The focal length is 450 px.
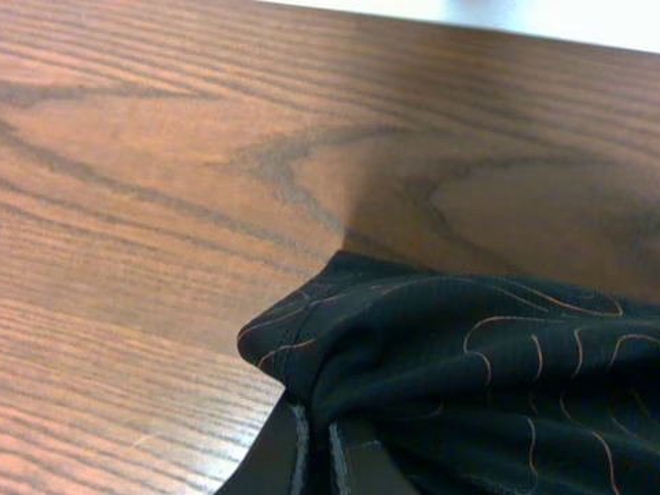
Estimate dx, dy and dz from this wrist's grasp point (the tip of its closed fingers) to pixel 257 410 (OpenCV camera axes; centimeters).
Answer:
(-3.8, 5.8, 15.5)

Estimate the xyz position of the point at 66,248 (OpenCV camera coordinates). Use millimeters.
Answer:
(-163, 0, 271)

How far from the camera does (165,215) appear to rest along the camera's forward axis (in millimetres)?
267

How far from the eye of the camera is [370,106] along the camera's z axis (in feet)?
0.85

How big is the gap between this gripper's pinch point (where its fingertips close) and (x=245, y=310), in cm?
16.8

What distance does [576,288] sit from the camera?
238 mm

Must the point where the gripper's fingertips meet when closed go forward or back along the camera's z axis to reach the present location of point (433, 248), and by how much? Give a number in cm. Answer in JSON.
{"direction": "forward", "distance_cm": 15.4}

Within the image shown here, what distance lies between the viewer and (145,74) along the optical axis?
277 mm

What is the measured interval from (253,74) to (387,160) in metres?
0.10

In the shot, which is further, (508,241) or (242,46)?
(242,46)

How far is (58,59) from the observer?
0.28 meters

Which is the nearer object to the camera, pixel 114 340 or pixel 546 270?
pixel 546 270

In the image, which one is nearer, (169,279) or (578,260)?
(578,260)

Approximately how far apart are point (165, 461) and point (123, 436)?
0.03 meters

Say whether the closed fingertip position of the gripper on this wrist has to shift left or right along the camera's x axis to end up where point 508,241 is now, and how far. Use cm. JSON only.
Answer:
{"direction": "right", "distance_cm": 10.0}

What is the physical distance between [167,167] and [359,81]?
12.6cm

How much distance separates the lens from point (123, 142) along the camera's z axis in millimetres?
274

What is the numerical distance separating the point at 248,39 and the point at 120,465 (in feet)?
0.87

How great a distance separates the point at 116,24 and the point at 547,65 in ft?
0.87

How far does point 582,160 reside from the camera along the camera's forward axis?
24.6cm

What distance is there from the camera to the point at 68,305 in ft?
0.88

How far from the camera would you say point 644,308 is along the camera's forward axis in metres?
0.23

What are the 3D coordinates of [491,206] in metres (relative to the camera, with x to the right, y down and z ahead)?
(0.089, -0.022, 0.248)

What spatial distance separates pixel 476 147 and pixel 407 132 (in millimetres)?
39

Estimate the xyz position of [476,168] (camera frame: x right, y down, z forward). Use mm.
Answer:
(82, -44, 251)
